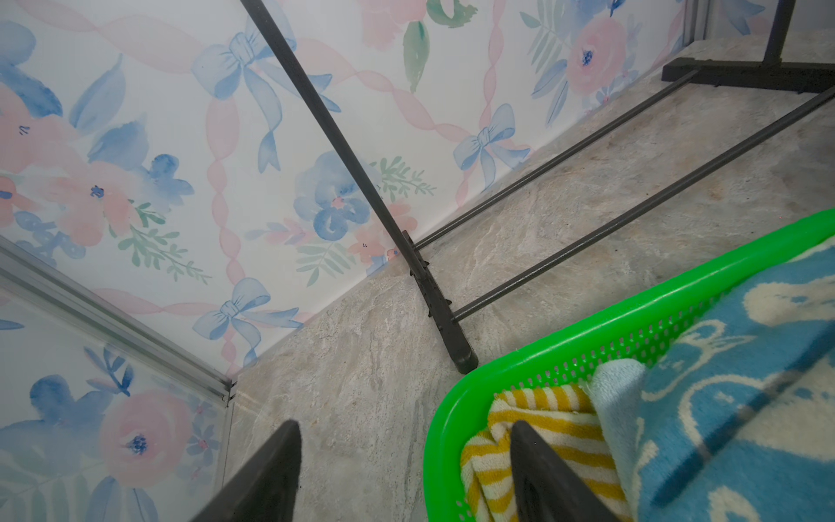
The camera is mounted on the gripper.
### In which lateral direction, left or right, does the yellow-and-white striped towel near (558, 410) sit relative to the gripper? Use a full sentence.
Relative to the gripper, the yellow-and-white striped towel near (558, 410) is on the right.

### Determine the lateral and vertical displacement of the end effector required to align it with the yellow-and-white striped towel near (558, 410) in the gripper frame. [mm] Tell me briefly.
Go 110 mm to the right and 102 mm down.

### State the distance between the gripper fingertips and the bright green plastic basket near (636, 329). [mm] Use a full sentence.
Distance from the claw tips to the bright green plastic basket near (636, 329) is estimated at 202 mm.

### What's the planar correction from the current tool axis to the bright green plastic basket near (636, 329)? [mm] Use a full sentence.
Move the gripper 164 mm to the right and 47 mm down.

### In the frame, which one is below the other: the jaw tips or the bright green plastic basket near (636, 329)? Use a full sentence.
In the frame, the jaw tips are below the bright green plastic basket near (636, 329).

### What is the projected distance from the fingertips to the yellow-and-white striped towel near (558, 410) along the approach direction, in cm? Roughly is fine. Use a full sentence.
The axial distance from the jaws to the yellow-and-white striped towel near (558, 410) is 9 cm.

